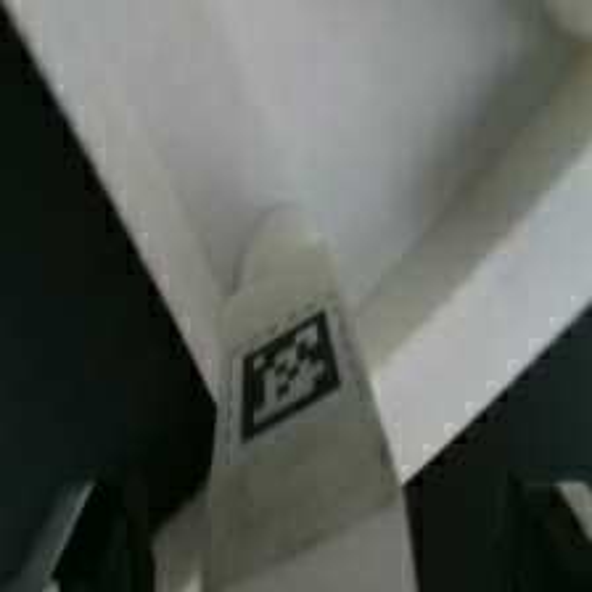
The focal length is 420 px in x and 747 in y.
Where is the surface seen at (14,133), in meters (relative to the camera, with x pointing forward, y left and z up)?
(0.129, 0.088, 0.027)

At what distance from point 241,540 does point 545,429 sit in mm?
157

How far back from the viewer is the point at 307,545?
62mm

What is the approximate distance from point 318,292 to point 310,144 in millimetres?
44

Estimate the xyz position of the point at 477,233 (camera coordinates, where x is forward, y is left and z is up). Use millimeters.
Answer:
(132, -56, 10)

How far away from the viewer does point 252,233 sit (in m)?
0.142

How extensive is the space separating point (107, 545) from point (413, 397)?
0.305 ft

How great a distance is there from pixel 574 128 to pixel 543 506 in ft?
0.273

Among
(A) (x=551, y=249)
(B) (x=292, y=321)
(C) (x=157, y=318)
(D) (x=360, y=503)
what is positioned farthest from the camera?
(C) (x=157, y=318)

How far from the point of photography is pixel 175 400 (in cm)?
15.5

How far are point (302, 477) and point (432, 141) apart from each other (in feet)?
0.320

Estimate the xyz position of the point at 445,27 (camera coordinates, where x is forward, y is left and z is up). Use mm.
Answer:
(135, -47, 48)

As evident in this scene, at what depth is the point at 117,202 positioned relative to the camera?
0.363ft

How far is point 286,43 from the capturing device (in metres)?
0.131

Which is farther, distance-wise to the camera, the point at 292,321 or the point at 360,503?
the point at 292,321

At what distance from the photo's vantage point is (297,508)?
0.218ft

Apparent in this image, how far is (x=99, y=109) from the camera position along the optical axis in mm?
109

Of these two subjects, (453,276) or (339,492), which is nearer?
(339,492)

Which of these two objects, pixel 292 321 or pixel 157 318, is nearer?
pixel 292 321

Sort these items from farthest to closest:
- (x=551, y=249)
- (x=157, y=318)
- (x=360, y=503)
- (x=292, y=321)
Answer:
(x=157, y=318) > (x=551, y=249) > (x=292, y=321) > (x=360, y=503)

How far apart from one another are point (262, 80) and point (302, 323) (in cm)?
5.6

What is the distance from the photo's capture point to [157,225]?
117 mm

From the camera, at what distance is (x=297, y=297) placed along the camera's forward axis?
107 millimetres
